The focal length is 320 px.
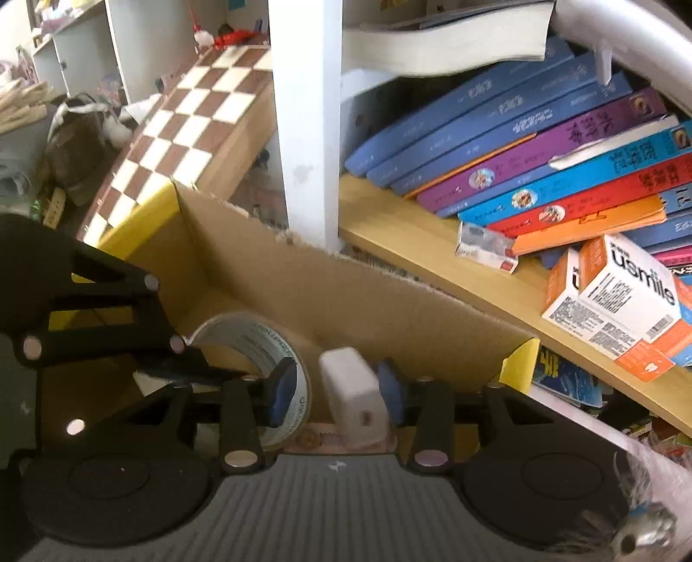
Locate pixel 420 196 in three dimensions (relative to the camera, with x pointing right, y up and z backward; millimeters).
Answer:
(79, 85, -285)

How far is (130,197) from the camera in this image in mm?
246

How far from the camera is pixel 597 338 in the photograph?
0.197 metres

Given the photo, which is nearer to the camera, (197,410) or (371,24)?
(197,410)

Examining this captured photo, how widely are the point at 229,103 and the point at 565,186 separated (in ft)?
0.934

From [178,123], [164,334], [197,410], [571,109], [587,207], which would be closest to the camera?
[197,410]

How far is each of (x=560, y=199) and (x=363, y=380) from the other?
0.702 ft

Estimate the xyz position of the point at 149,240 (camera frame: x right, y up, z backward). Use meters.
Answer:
(-0.128, 0.033, -0.194)

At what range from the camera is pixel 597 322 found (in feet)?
0.624

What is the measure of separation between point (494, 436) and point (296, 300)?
165 millimetres

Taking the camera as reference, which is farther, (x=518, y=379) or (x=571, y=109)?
(x=571, y=109)

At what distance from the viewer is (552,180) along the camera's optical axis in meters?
0.199

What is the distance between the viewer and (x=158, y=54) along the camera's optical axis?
0.378m

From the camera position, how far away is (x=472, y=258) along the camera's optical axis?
255mm

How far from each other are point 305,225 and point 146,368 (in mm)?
184

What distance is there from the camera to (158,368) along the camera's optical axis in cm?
10.9

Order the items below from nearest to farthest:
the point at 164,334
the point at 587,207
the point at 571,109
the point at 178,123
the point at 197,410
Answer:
the point at 197,410
the point at 164,334
the point at 571,109
the point at 587,207
the point at 178,123

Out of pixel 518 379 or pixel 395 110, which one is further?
pixel 395 110

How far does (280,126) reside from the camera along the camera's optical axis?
0.201m

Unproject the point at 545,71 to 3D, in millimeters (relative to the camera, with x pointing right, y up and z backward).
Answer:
(145, 150, -149)

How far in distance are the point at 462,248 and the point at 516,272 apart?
0.055m

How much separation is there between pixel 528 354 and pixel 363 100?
9.11 inches

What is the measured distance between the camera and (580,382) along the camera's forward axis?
0.293 meters
